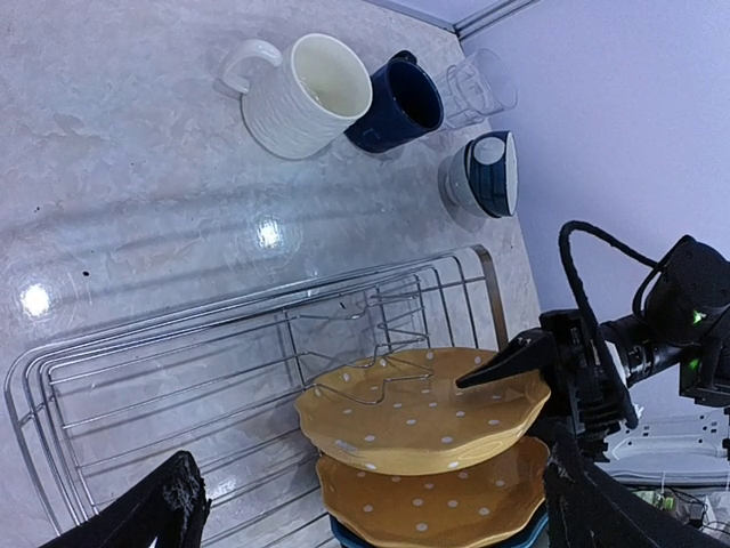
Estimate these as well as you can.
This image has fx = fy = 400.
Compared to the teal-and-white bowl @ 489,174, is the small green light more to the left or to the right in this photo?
Right.
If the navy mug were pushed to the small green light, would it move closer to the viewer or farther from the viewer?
Closer.
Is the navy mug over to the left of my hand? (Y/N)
N.
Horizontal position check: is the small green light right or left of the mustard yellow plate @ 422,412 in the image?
Right.
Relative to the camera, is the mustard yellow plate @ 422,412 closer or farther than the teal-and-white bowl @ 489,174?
Closer.
